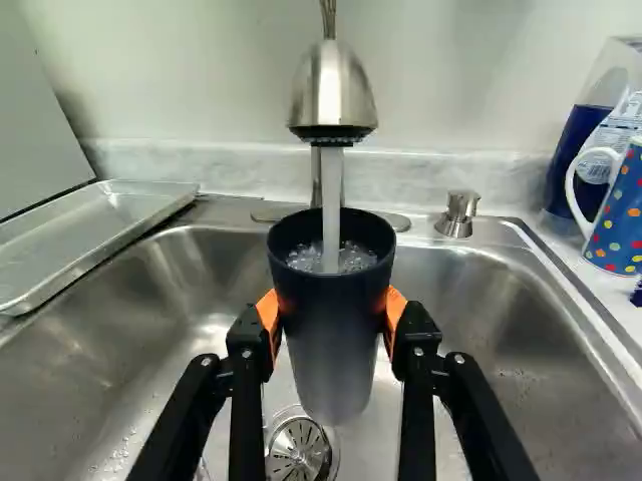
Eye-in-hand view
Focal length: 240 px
(1) Length of the straight line joining the soap pump located at (458,212) and the metal tray located at (89,235)? Report lengths in mm.
Solution: 542
(2) Tell me the distance between the camera and the spot at pixel (66,209). Report lengths in mm.
Solution: 405
(3) Would you say the spot at pixel (122,461) sits under 100 millimeters away from the camera? Reply YES or NO.
Solution: NO.
(4) Does the metal tray located at (89,235) fall at a range of less than 570 millimeters from the camera? Reply YES or NO.
Solution: YES.
(5) Is the spot at pixel (593,281) or the spot at pixel (466,153) the nearer one?
Solution: spot at pixel (593,281)
(6) If I'm looking through this camera, how far away is the soap pump located at (458,212)? Report lengths in mm.
Solution: 329
